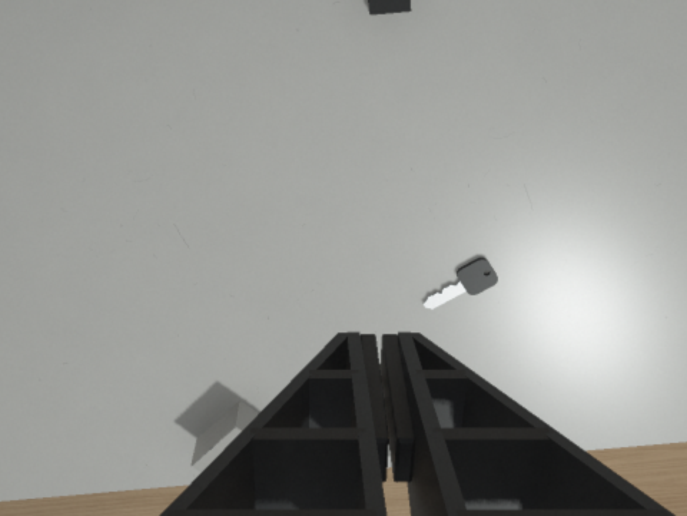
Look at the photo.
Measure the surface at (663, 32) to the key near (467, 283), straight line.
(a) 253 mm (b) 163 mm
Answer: (b) 163 mm
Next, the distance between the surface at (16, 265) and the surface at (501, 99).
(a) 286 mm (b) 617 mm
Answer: (a) 286 mm
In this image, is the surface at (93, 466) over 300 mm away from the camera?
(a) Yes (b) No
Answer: (a) Yes
